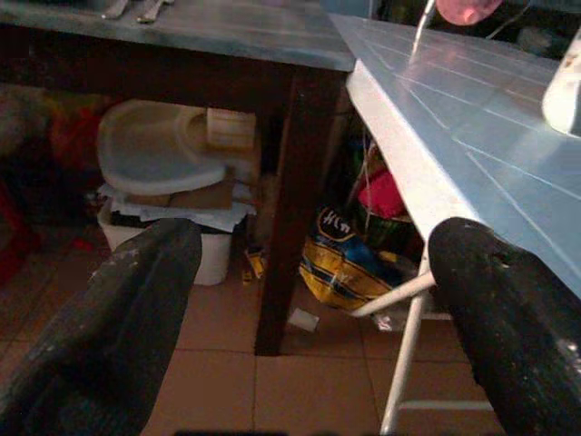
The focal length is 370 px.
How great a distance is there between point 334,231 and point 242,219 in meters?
0.224

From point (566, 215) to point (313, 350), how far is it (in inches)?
30.12

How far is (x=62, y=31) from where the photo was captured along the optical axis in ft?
1.236

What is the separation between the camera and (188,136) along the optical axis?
3.235ft

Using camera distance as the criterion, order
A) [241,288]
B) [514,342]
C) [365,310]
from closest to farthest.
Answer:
[514,342] < [365,310] < [241,288]

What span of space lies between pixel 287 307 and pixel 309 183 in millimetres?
315

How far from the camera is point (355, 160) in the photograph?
100.0 centimetres

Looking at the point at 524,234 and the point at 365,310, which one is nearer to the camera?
the point at 524,234

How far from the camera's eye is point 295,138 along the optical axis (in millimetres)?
499

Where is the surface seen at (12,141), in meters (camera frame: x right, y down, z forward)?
(-0.701, -0.191, 0.916)

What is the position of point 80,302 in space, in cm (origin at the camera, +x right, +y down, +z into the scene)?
(-3.6, 1.5, 6.3)

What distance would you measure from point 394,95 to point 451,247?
0.877ft

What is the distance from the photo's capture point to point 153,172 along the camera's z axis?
0.860m

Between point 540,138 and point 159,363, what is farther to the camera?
point 540,138

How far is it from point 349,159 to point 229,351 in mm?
592

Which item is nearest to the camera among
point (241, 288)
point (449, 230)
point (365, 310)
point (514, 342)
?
point (514, 342)

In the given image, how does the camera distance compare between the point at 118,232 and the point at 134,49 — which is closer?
the point at 134,49

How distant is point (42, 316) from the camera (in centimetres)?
83.6

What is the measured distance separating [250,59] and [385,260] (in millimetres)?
580

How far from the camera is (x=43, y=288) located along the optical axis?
88.3 cm

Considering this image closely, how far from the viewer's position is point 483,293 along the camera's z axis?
0.076 metres

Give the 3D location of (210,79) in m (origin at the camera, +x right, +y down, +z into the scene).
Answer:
(-0.100, -0.166, 0.443)

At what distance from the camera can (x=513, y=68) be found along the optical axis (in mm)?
526
